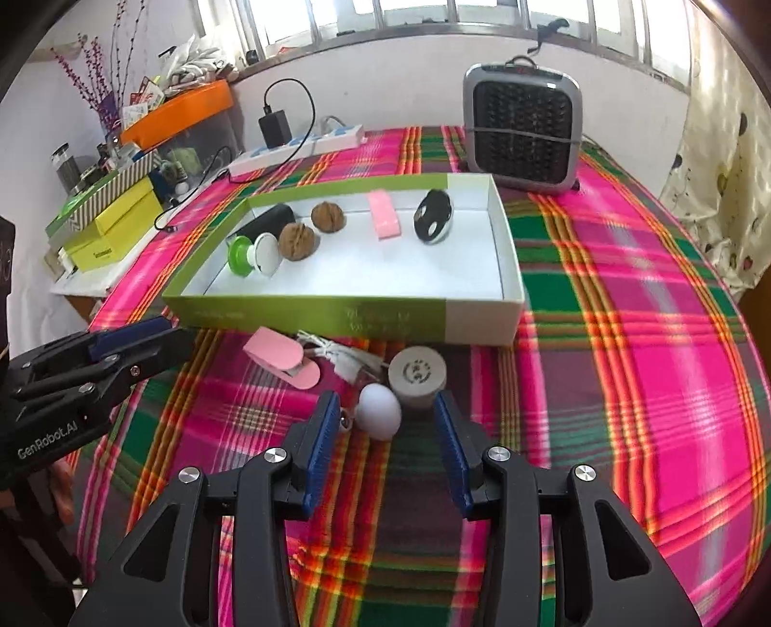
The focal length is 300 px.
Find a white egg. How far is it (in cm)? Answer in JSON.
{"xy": [379, 411], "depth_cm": 11.9}
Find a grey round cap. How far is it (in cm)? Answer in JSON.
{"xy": [417, 374], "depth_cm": 13.2}
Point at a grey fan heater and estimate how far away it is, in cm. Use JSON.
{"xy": [523, 128], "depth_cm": 20.4}
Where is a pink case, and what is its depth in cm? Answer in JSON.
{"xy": [384, 215], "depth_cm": 21.4}
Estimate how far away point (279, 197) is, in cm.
25.9
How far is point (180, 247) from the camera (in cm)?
30.6
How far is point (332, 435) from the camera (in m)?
0.100
